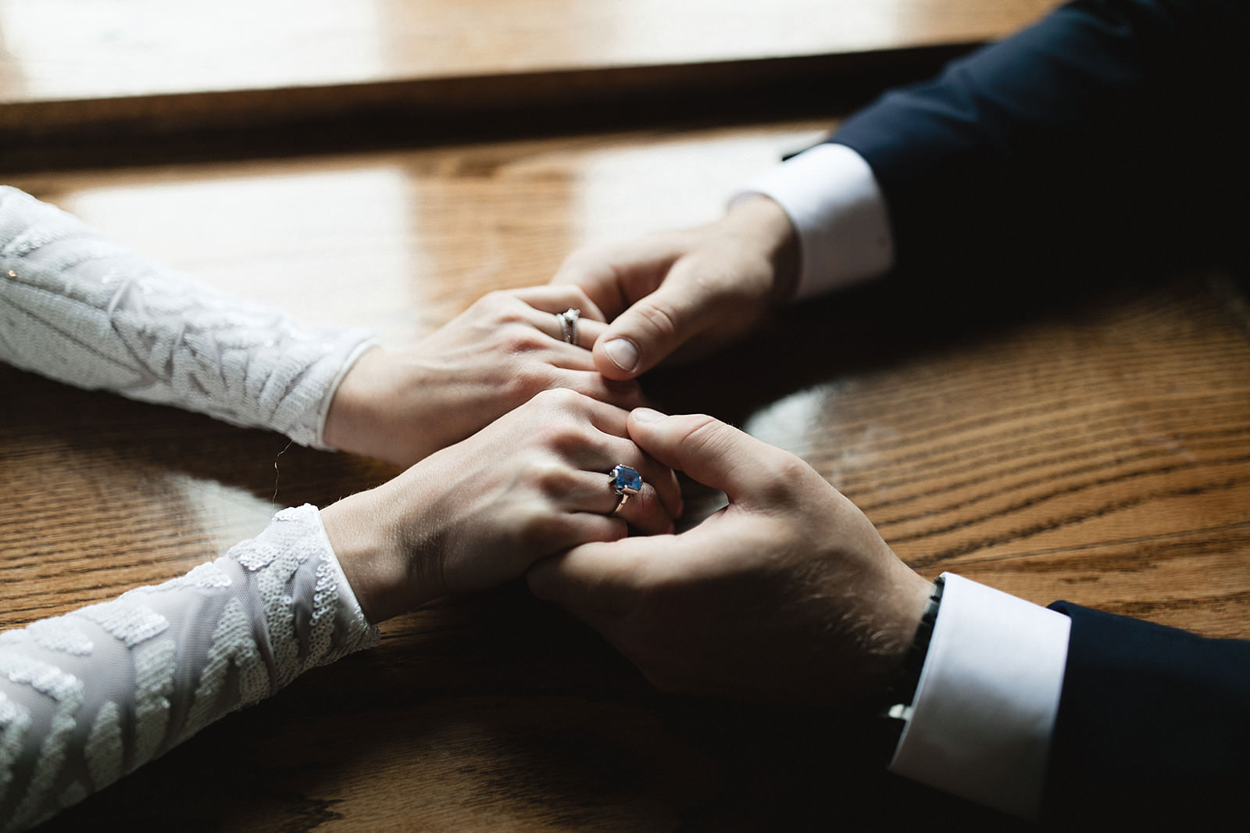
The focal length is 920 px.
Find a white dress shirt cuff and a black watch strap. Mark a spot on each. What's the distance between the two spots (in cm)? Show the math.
White dress shirt cuff: at (987, 698), depth ≈ 34.0 cm
Black watch strap: at (908, 676), depth ≈ 34.8 cm
Gap in the image plane ≈ 2.8 cm
Depth gap = 34.8 − 34.0 = 0.8 cm
Total distance = √(gap in the image plane² + depth gap²) = √(2.8² + 0.8²) = 2.9 cm
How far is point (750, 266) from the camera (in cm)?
46.3
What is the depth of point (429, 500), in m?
0.369
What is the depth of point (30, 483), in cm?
41.5
